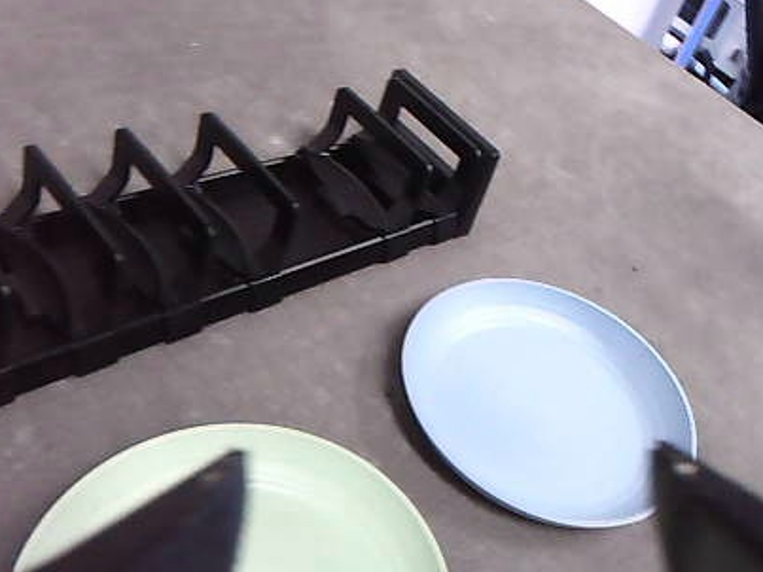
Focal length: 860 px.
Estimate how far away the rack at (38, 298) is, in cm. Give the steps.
True span ≈ 12.4 cm
Edge pixels: (131, 131), (204, 327)
Span in pixels = √((204 − 131)² + (327 − 131)²) = 209 px
Depth = focal length × true span ÷ span in pixels = 860 × 12.4 ÷ 209 = 51.0 cm
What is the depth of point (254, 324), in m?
0.55
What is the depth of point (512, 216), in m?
0.71
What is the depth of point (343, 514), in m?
0.46
